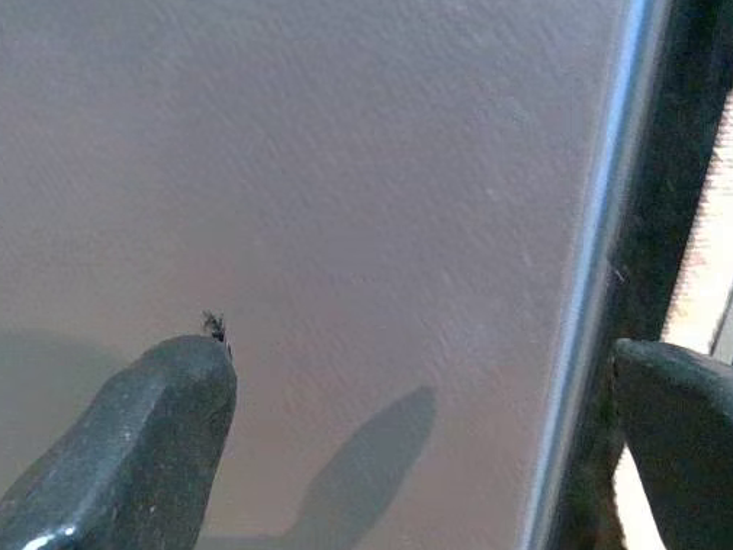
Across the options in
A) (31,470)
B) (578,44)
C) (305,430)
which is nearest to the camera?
(31,470)

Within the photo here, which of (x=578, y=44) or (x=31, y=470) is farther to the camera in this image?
(x=578, y=44)

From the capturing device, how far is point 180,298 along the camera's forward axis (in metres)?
0.166

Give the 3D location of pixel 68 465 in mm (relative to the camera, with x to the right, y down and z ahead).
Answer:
(-31, 20, 60)

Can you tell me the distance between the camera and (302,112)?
0.463 feet

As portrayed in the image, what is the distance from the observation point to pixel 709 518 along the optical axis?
71 mm

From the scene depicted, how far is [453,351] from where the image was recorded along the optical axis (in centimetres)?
16.2

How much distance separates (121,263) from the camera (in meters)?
0.165

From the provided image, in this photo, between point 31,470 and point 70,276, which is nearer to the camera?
point 31,470

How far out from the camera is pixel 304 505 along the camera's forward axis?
0.193 meters

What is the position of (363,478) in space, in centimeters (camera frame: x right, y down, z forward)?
(-0.1, 6.5, 18.5)

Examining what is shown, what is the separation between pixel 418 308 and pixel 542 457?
6.2cm

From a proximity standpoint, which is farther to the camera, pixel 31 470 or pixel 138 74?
pixel 138 74

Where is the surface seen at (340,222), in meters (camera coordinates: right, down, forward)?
(-0.007, -0.013, 0.151)

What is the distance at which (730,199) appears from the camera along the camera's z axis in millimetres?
138

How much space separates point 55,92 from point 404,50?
0.284ft

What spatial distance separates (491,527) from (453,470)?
0.087 feet

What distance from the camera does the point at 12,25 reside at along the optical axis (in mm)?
143

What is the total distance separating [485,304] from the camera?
154 mm

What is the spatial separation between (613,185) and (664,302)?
0.035 meters

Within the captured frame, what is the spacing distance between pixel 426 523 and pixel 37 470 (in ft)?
0.500

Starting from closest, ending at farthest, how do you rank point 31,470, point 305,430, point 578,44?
point 31,470
point 578,44
point 305,430

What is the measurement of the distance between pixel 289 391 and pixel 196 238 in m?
0.052
